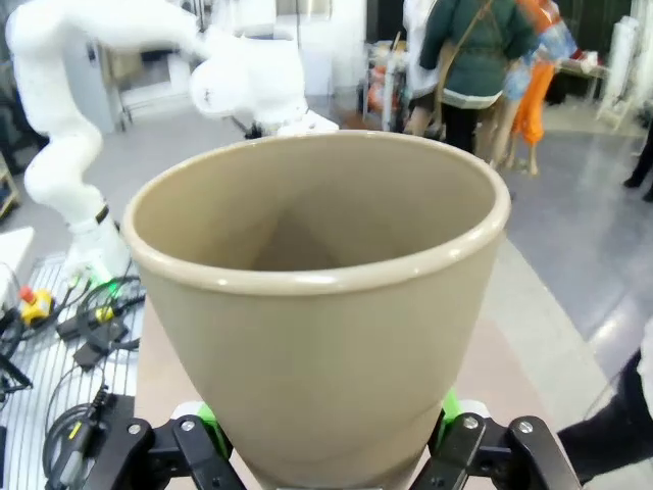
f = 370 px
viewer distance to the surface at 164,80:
3.3m
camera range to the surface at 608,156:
3.0m
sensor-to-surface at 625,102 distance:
3.3m
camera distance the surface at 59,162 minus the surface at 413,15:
-1.1m
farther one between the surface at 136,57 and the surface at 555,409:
the surface at 136,57
